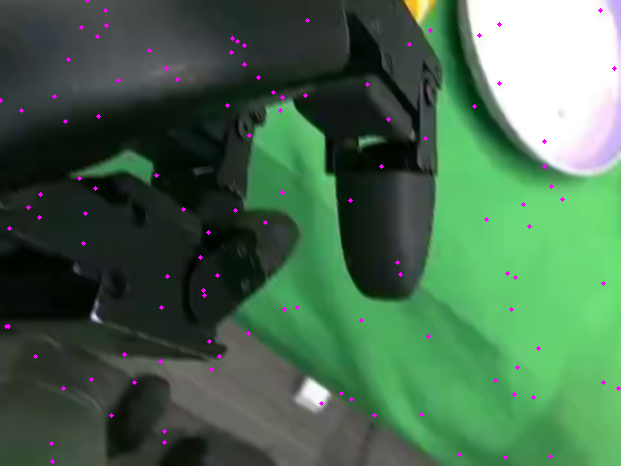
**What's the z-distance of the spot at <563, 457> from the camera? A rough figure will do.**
It's about 14 inches away.

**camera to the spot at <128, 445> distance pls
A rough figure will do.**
It's about 30 inches away.

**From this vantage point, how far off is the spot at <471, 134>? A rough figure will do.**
The spot at <471, 134> sits about 13 inches away.

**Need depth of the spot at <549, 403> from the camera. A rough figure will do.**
About 13 inches.

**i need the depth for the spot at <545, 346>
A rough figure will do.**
I'd estimate 14 inches.

